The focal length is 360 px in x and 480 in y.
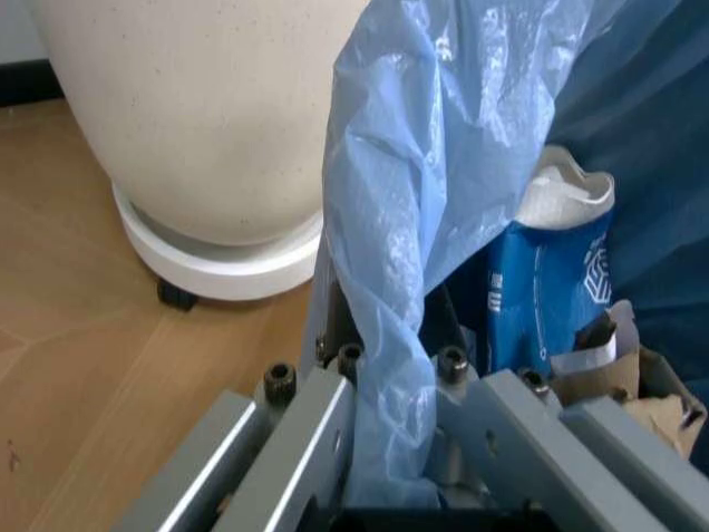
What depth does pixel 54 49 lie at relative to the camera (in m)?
0.339

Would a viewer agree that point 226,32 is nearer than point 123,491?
Yes

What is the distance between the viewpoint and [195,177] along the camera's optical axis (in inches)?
14.62

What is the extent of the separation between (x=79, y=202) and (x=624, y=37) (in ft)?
2.517

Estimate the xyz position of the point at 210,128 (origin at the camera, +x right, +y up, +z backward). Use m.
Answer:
(-0.136, 0.097, -0.337)

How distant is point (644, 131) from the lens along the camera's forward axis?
16.4 centimetres

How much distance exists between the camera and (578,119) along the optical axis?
177 mm

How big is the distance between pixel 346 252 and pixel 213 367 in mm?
487

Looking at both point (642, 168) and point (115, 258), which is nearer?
point (642, 168)

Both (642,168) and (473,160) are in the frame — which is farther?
(642,168)

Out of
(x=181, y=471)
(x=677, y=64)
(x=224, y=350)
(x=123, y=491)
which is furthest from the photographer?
(x=224, y=350)

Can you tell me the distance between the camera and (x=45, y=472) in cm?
43.6

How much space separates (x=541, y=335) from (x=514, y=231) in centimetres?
4.7

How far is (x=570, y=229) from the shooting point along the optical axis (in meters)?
0.175

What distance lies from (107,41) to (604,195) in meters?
0.366

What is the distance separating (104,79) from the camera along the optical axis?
1.058ft

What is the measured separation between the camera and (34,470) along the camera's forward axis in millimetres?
436

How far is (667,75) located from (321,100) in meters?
0.277

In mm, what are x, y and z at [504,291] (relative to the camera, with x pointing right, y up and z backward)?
(71, -9, -172)

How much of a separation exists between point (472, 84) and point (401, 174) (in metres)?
0.034

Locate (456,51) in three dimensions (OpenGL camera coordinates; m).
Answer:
(0.031, 0.048, -0.109)

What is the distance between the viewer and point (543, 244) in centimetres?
17.9

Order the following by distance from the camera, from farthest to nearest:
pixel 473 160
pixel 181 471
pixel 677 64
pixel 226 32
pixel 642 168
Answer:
pixel 226 32
pixel 642 168
pixel 677 64
pixel 473 160
pixel 181 471
